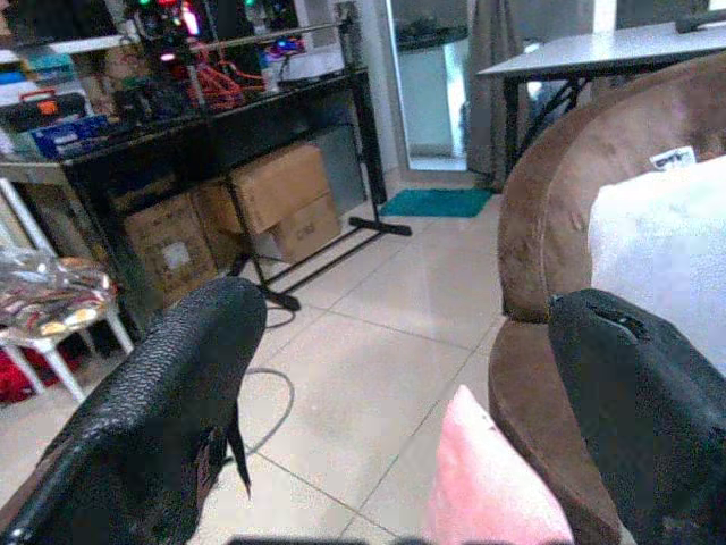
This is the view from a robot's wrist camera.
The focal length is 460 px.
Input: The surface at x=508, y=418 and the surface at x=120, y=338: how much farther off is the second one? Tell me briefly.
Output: 84.3 cm more distance.
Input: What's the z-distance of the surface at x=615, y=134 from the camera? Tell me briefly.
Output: About 74.2 cm from the camera.
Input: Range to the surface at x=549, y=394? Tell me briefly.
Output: 63.4 cm or so.
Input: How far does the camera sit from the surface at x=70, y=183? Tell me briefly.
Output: The surface at x=70, y=183 sits about 125.5 cm away.
